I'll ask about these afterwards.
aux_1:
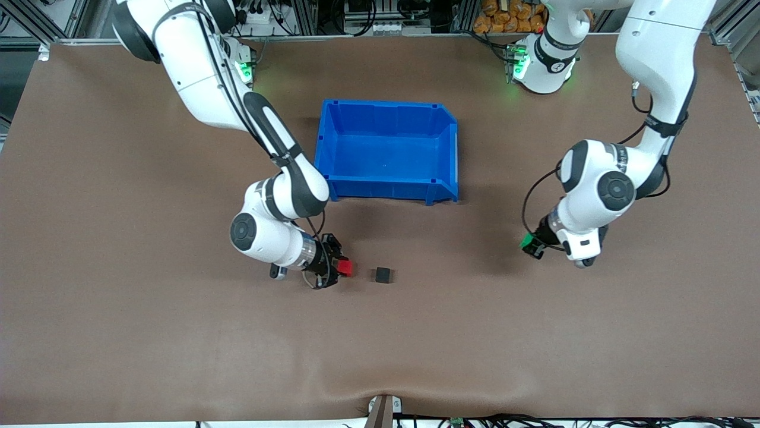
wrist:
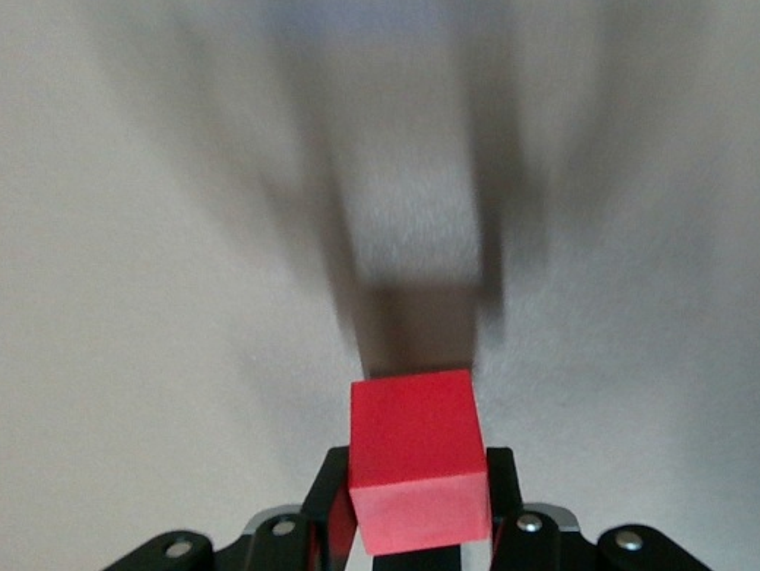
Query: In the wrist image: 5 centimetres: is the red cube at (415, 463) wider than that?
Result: no
